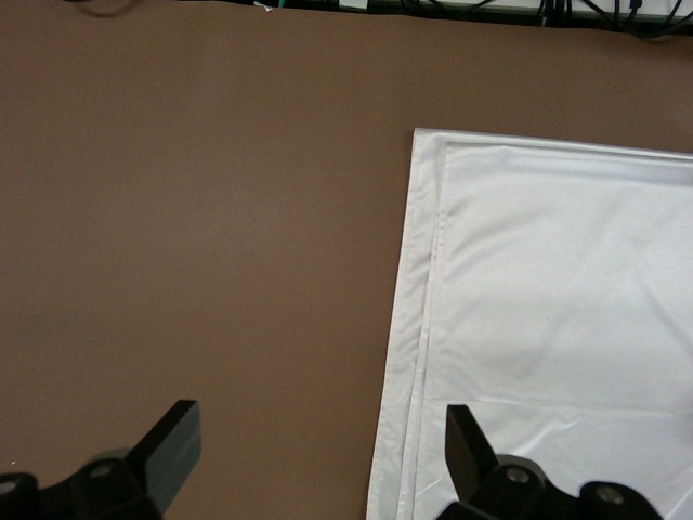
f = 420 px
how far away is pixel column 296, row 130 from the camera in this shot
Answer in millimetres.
That's 583 mm.
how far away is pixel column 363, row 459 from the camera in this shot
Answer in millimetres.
That's 589 mm.
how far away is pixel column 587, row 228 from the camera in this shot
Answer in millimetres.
That's 569 mm.
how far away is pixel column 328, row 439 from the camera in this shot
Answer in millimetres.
That's 590 mm.
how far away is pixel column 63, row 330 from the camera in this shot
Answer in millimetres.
That's 599 mm.
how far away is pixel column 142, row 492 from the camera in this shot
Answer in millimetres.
That's 93 mm.
